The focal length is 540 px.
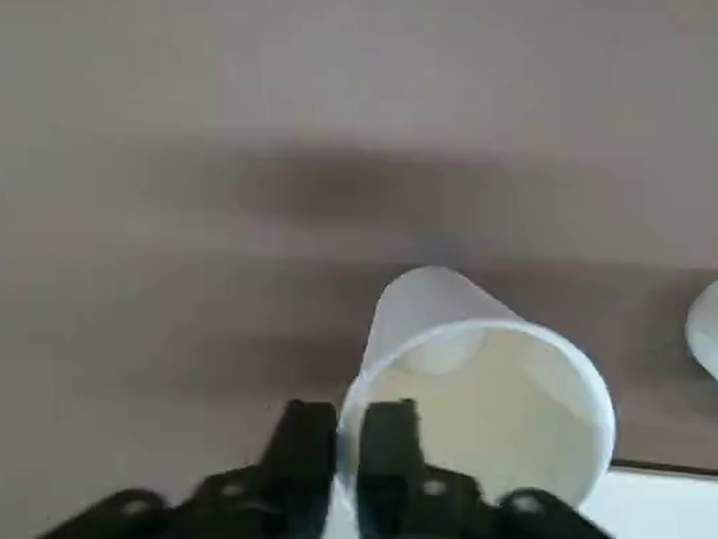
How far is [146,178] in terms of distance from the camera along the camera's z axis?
0.236m

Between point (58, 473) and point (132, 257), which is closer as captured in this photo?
point (132, 257)

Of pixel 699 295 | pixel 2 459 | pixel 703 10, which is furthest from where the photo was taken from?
pixel 2 459

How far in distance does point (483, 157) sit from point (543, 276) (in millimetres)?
62

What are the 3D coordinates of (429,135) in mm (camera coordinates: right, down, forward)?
(31, -58, 230)

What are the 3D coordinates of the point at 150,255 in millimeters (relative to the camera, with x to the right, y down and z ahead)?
(-94, -6, 244)

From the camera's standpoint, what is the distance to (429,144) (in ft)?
0.759

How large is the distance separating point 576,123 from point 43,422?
0.286 meters

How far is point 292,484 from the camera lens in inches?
4.09

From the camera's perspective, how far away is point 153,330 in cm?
25.3

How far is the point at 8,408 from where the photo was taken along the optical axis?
263mm

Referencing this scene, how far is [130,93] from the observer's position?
22.8 cm

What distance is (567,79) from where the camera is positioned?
224 mm

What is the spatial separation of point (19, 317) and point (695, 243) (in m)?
0.316

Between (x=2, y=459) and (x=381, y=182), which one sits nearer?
(x=381, y=182)

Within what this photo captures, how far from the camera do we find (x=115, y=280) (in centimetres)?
24.7

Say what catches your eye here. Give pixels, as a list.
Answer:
- cup [489, 393]

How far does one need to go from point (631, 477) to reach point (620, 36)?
21.3 cm
